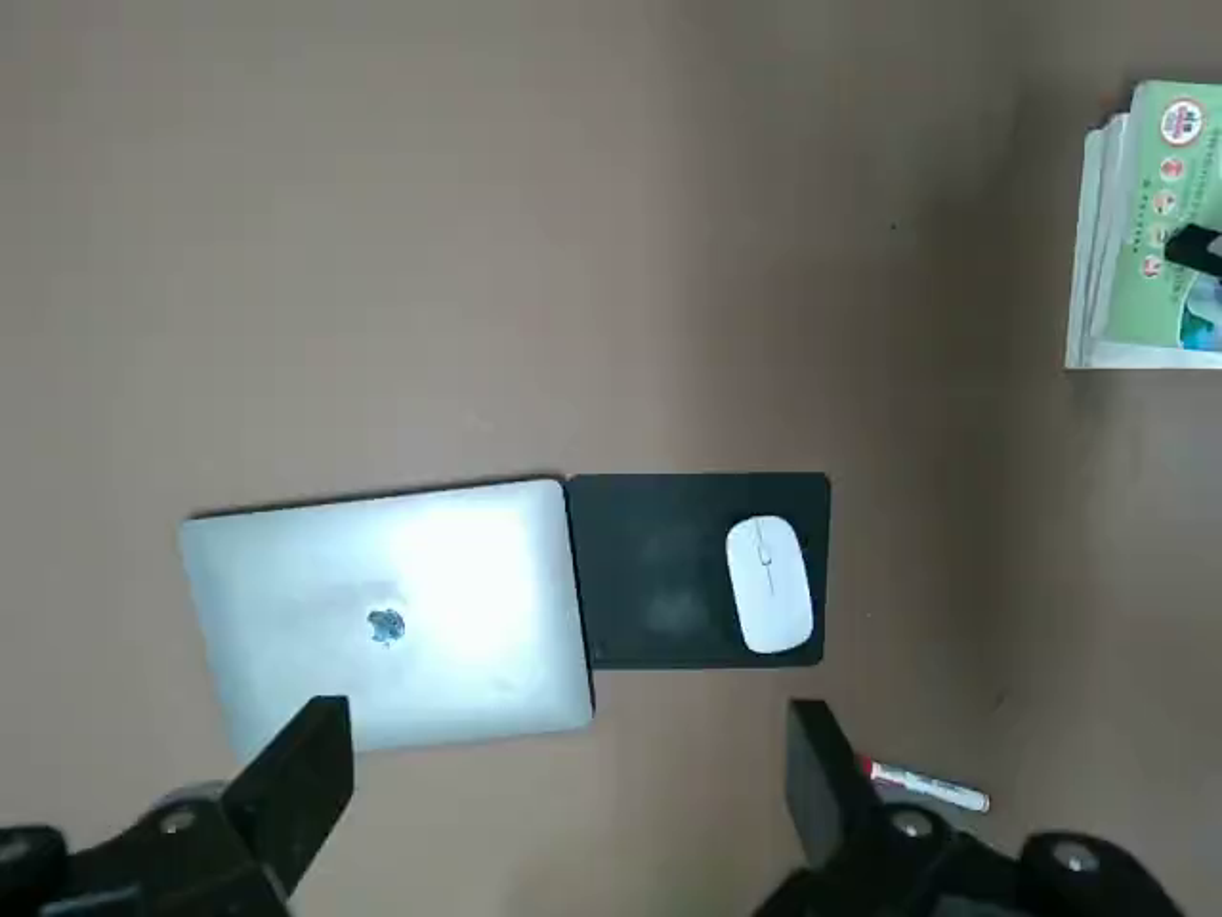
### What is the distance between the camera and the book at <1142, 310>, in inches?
20.4 inches

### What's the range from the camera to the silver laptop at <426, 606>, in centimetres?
59.0 centimetres

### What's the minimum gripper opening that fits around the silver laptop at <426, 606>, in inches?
8.2 inches

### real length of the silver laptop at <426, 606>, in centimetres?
30.2 centimetres

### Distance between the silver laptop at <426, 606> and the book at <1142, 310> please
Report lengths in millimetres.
572 millimetres

